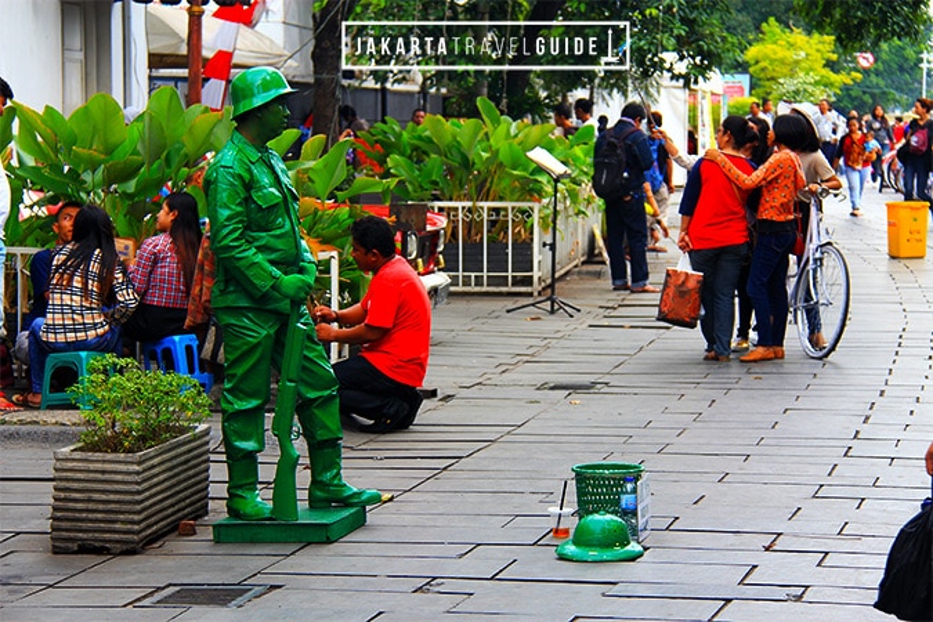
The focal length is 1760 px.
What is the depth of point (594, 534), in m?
6.68
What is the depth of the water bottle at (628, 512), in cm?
687.1
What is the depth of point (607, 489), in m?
6.88
